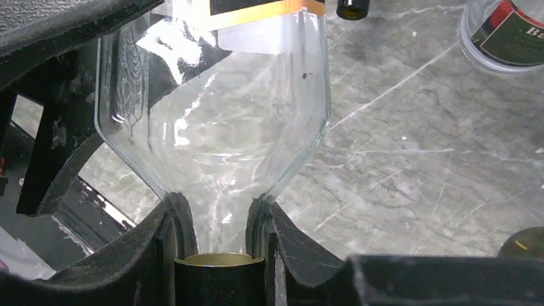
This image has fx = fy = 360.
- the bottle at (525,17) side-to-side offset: 20.5 centimetres to the right.
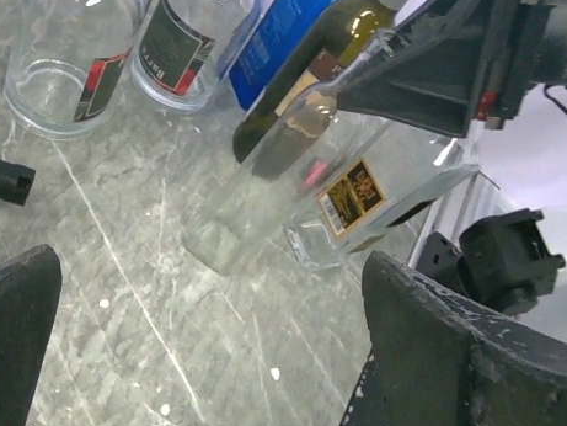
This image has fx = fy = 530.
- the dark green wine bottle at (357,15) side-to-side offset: 10.7 centimetres to the right.
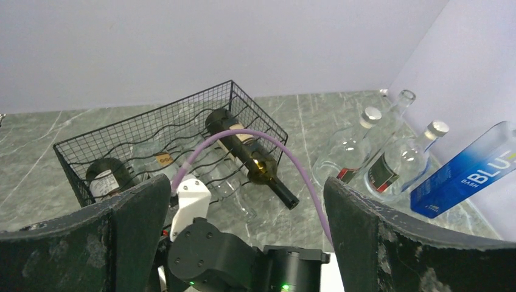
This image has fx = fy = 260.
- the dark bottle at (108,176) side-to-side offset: 27.3 centimetres to the left.
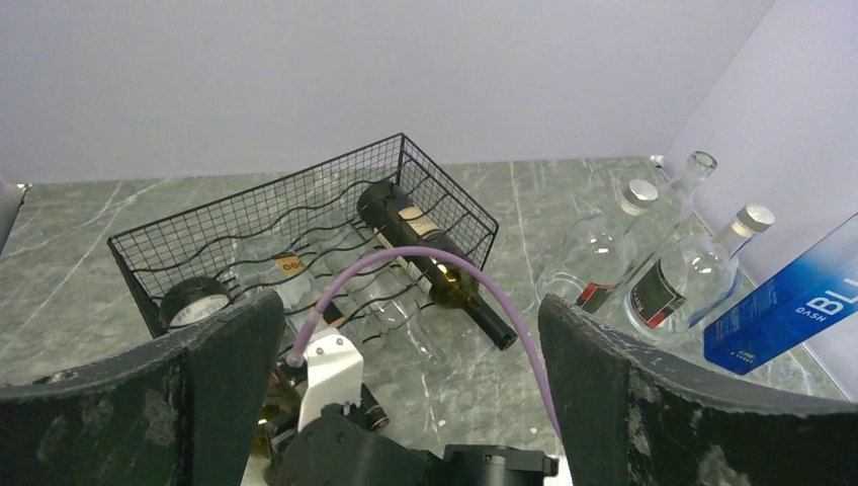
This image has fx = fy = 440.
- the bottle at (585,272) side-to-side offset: 19.9 centimetres to the right.
